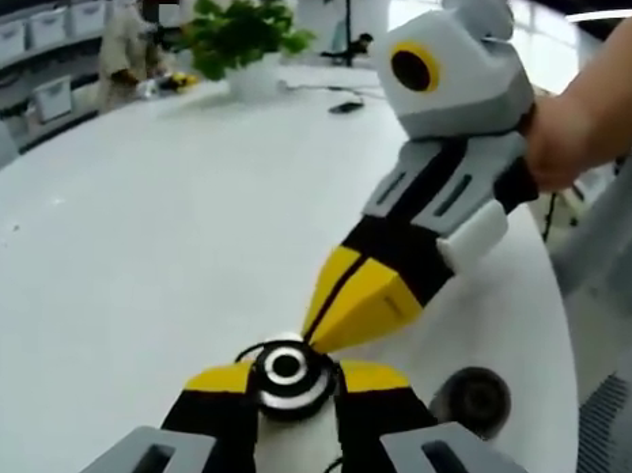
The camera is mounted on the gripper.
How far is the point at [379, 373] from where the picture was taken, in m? 0.091
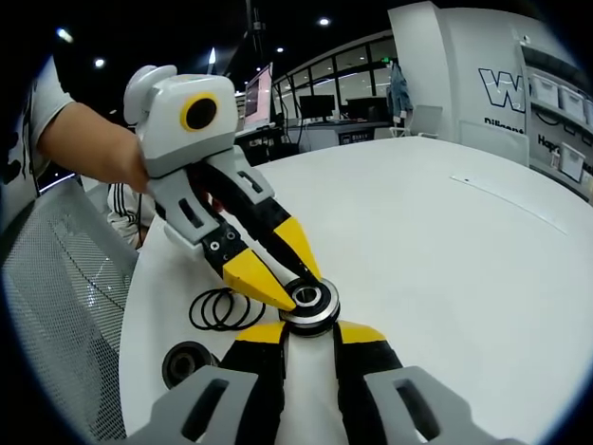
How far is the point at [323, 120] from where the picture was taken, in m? 2.273
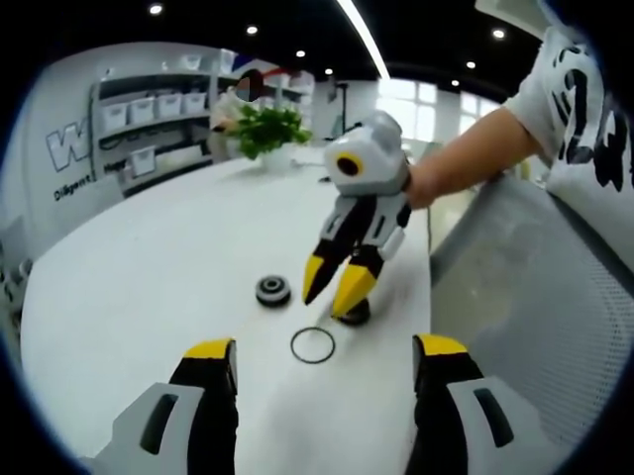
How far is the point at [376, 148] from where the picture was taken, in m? 0.172
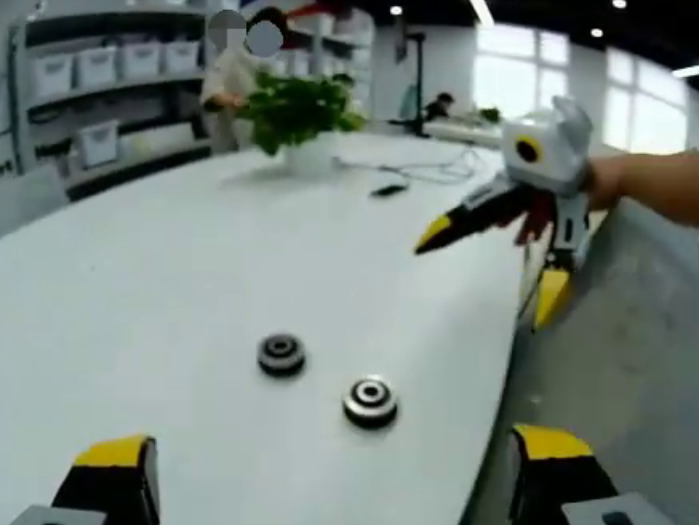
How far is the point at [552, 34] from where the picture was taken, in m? 3.200
